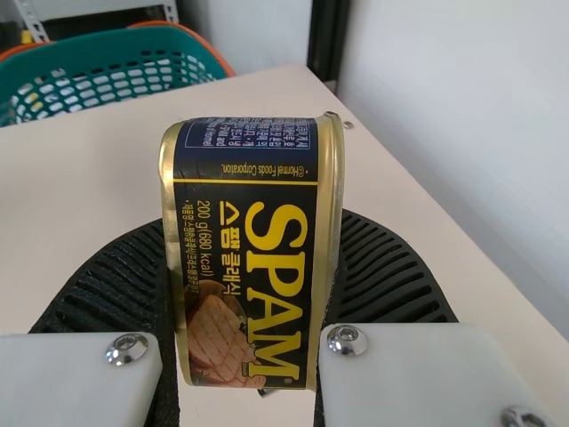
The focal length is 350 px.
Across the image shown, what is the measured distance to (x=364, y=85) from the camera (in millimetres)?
521

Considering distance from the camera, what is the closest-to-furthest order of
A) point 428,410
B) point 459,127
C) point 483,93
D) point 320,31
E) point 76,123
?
point 428,410
point 483,93
point 459,127
point 76,123
point 320,31

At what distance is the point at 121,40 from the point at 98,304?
27.12 inches

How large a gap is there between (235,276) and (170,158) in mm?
34

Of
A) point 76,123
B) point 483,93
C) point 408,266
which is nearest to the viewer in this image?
point 408,266

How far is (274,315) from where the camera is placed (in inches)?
3.77

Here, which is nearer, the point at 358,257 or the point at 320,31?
the point at 358,257

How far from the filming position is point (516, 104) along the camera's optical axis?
1.061ft

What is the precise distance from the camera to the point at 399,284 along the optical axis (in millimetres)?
85

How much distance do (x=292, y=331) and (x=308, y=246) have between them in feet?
0.09

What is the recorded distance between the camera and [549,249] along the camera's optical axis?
32.9cm

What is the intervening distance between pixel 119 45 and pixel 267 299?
69.2 centimetres

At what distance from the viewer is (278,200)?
0.09 metres

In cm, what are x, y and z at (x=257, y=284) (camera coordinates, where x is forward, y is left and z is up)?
(9.3, 0.7, -1.9)

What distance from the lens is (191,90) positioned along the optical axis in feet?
1.71

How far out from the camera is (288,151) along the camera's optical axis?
8.6 centimetres

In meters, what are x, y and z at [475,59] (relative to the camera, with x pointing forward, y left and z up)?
(0.348, -0.191, 0.155)

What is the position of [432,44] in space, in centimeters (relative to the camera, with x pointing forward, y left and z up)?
(39.0, -16.6, 19.0)

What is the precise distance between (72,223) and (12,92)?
0.37 m

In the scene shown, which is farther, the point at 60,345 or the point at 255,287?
the point at 255,287

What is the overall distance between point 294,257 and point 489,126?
0.35 m

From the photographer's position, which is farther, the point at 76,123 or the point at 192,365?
the point at 76,123

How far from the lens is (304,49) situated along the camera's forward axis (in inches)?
23.21
